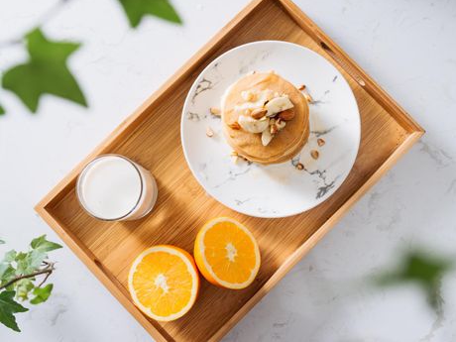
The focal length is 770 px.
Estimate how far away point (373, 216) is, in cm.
94.2
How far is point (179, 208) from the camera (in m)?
0.88
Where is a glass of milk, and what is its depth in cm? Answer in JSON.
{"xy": [116, 188], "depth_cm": 87.0}
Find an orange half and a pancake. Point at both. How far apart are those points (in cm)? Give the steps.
Orange half: at (164, 283), depth ≈ 84.1 cm
Pancake: at (254, 140), depth ≈ 82.3 cm
Offset across the image ≈ 18.3 cm
Depth offset = 84.1 - 82.3 = 1.8 cm
Straight-line distance = √(offset across the image² + depth offset²) = √(18.3² + 1.8²) = 18.4 cm
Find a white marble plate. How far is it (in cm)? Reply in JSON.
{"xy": [274, 177], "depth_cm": 86.0}
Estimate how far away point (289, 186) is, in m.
0.86
